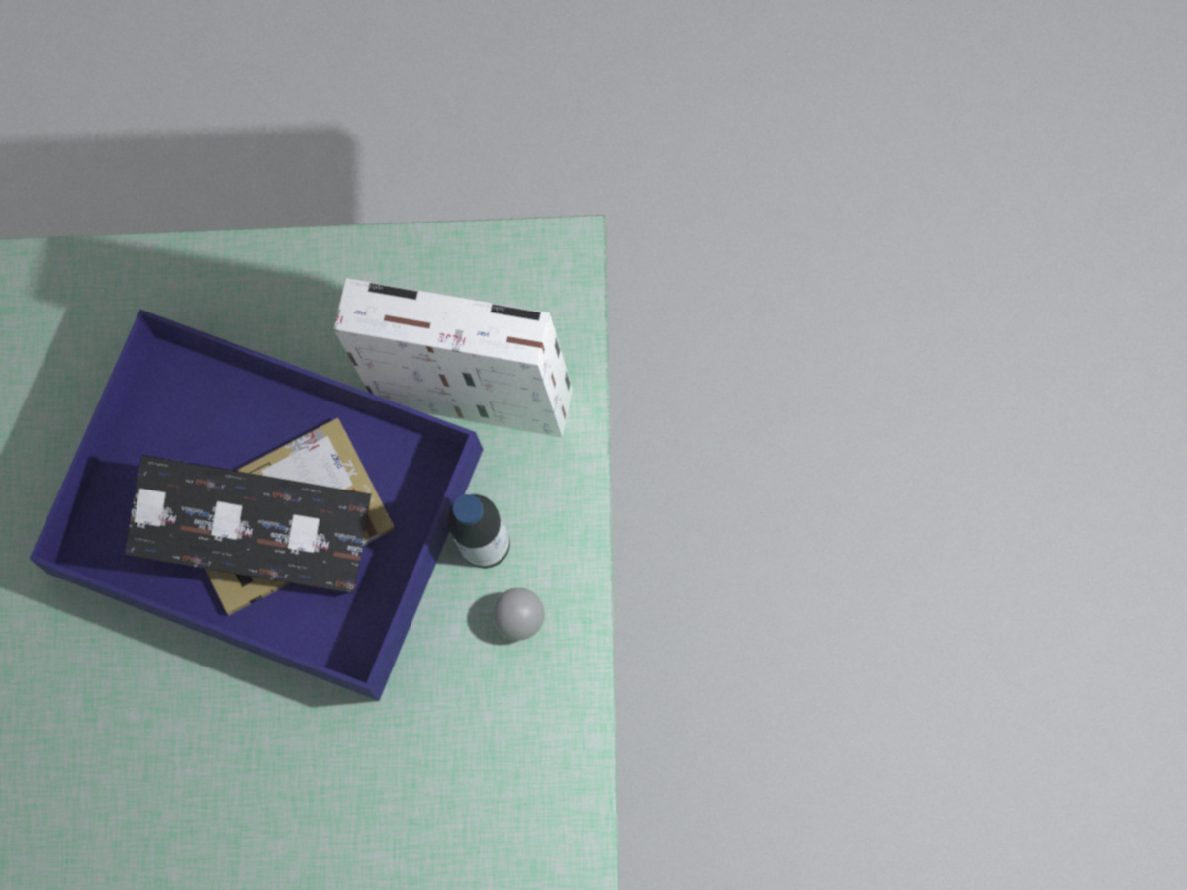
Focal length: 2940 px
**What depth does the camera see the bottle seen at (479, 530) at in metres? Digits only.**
3.07

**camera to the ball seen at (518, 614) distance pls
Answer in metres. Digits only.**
3.13

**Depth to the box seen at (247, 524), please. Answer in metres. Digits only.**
3.16

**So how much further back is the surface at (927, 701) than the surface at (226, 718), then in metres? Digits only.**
0.62

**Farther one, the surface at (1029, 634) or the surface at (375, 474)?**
surface at (1029, 634)

